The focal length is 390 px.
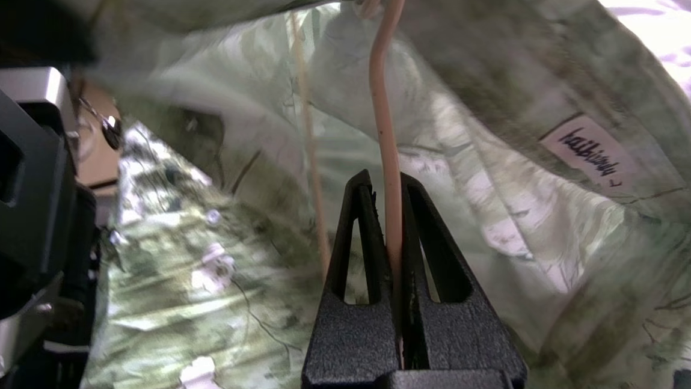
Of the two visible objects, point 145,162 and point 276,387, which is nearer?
point 276,387

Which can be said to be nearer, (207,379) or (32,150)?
(207,379)

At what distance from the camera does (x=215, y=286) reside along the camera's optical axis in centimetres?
35.0

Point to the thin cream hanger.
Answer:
(383, 119)

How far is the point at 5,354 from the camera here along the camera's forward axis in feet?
1.123

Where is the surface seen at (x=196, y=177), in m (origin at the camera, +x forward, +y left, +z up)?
(0.400, 0.152, 0.018)

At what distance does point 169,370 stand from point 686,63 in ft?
1.877

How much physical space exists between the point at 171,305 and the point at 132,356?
0.050 meters

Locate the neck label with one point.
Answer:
(590, 155)

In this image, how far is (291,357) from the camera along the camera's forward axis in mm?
307

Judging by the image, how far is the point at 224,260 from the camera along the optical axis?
35.6 centimetres

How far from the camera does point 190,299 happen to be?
34.7 centimetres

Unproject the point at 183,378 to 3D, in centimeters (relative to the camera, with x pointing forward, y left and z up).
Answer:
(31.3, 13.1, -14.9)

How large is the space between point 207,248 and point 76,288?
0.254 meters

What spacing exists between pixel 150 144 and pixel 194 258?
158 millimetres

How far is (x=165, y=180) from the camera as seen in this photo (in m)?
0.408

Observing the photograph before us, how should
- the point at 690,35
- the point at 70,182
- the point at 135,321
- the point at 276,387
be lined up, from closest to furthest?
1. the point at 276,387
2. the point at 135,321
3. the point at 690,35
4. the point at 70,182

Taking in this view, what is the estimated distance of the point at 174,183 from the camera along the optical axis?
404mm

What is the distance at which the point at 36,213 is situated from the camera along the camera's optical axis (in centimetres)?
40.7
